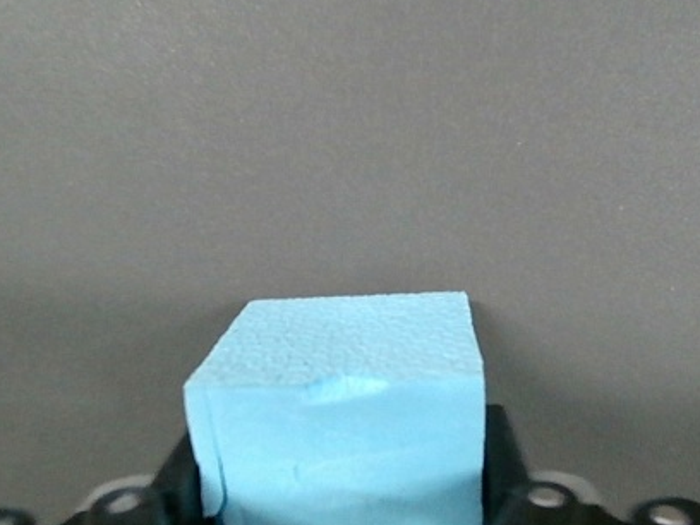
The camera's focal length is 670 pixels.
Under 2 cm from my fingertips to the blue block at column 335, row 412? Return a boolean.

False

